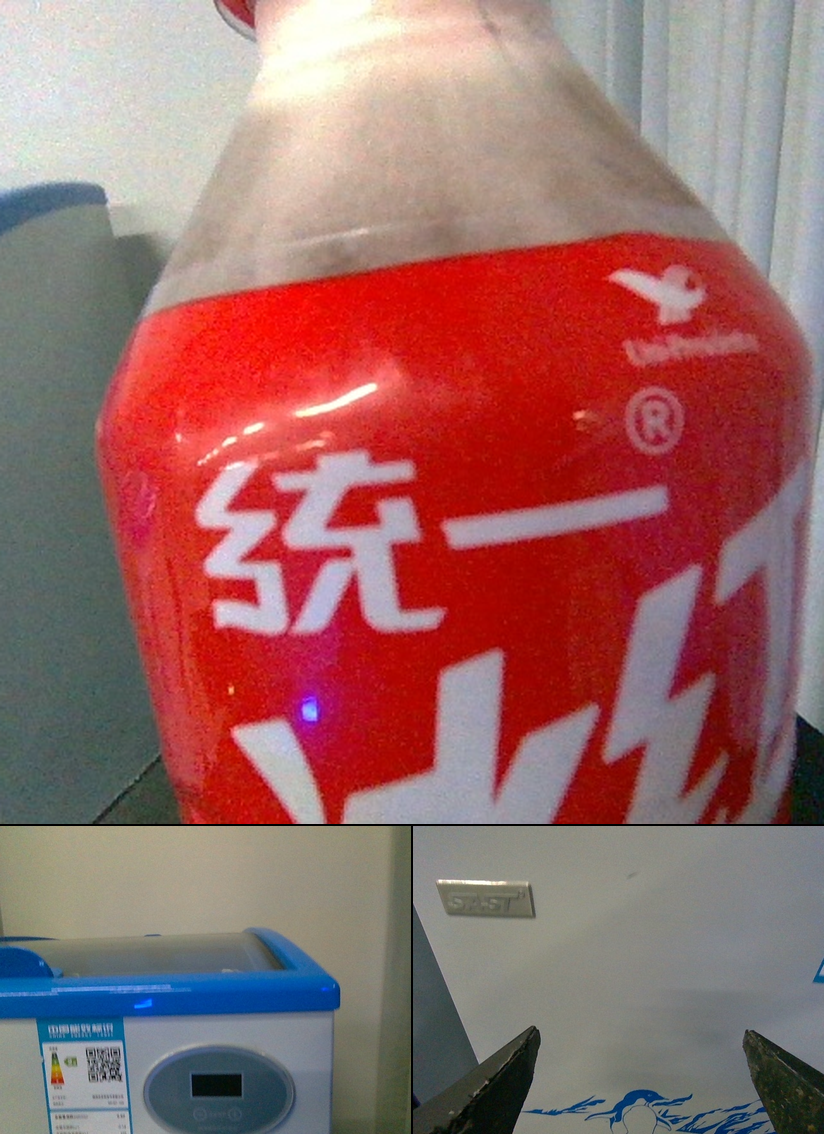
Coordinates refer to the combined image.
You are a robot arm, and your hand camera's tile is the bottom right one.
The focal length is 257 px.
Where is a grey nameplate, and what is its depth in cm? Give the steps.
Location: (485, 897)
Endpoints: (485, 915), (486, 880)
Size in the image = sqrt((486 - 485)**2 + (915 - 880)**2) = 35 px
True size ~ 2.6 cm
Distance = focal length * true size / size in the image = 257 * 2.6 / 35 = 19.1 cm
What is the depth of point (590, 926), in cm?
19.3
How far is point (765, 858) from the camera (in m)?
0.162
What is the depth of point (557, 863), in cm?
17.2
